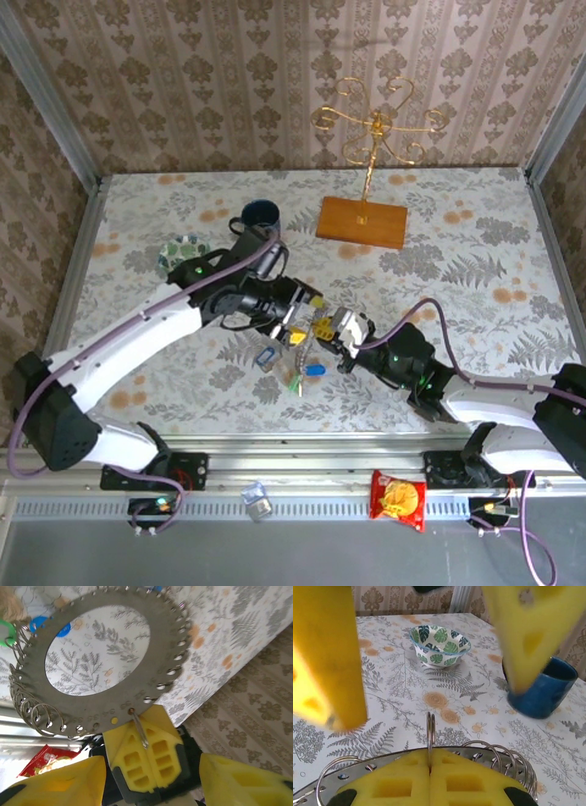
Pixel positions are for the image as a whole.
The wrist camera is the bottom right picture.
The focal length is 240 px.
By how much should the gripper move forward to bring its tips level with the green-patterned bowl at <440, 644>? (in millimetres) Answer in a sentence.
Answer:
Projected onto the approach axis, the distance from the fingertips to the green-patterned bowl at <440, 644> comes to 423 millimetres.
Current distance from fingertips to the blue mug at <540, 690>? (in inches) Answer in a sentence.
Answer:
Measured at the fingertips, my distance to the blue mug at <540, 690> is 12.6 inches.
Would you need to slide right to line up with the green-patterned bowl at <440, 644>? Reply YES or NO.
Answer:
YES
